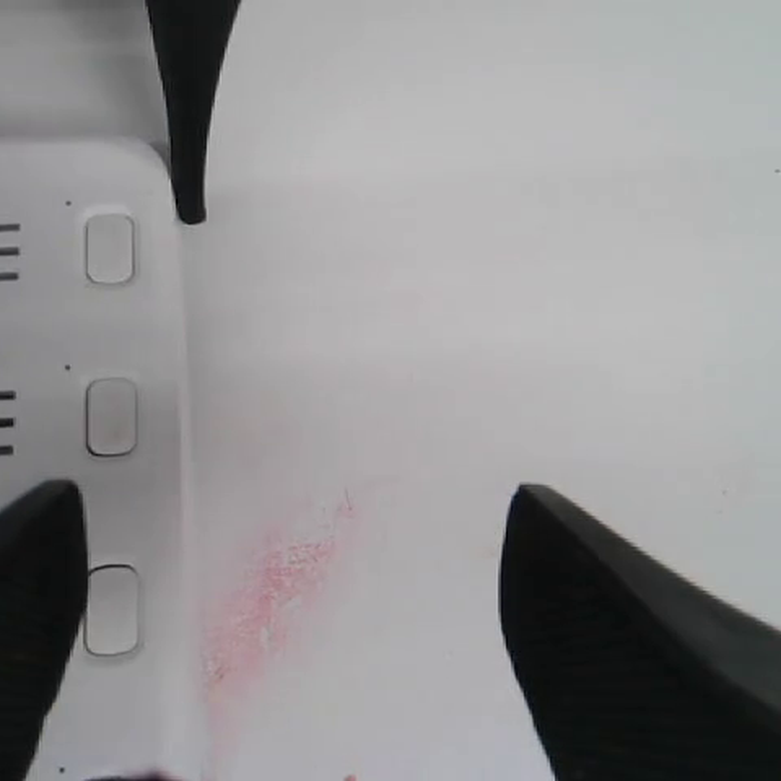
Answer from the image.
In the direction the gripper is pointing, how far off is the switch at pixel (109, 607)? Roughly is fine. Tell me briefly.
Answer: About 4 centimetres, forward only.
how much do i slide the jaws over and up or down so they're lined up on the switch at pixel (109, 607)
Roughly is fine. Answer in a sentence.
Answer: That's 4 centimetres left and 4 centimetres down.
